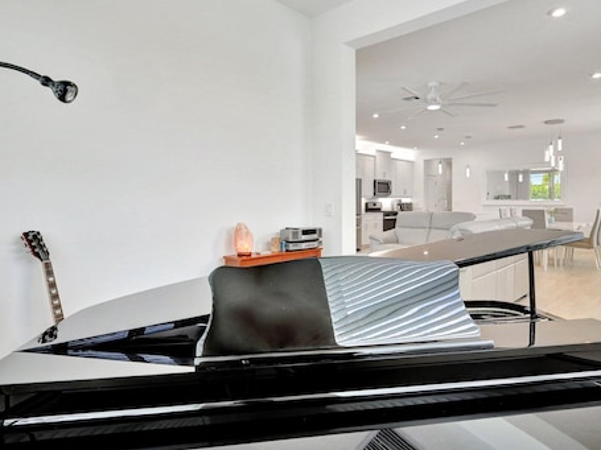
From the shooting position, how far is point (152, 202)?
2405mm

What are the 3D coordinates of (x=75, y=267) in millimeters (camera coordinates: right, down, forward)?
(-1225, 226, 2101)

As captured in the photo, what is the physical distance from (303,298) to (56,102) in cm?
182

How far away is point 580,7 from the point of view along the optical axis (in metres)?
2.77

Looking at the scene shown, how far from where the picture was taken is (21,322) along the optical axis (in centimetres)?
194

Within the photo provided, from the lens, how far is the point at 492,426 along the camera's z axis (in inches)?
30.2

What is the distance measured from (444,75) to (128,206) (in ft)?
12.9

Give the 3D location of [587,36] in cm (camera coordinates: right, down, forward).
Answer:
(265, -174, 324)

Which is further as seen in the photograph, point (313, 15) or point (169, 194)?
point (313, 15)

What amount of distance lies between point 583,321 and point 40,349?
5.07 ft

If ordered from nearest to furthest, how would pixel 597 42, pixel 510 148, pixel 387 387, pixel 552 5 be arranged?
pixel 387 387
pixel 552 5
pixel 597 42
pixel 510 148

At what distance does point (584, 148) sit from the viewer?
8.04m

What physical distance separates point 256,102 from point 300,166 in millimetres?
665

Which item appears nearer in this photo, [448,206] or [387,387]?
[387,387]

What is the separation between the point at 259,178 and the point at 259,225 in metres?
0.37

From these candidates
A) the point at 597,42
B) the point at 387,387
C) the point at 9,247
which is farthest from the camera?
the point at 597,42

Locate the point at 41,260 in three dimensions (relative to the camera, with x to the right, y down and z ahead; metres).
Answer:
(-1.28, 0.17, 1.91)

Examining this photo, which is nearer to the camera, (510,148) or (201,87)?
(201,87)

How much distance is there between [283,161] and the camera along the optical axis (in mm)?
3128

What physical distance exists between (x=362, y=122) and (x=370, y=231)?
3009mm

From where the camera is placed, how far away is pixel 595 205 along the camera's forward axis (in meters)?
7.94

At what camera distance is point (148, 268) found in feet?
7.90

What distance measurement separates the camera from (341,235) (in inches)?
123
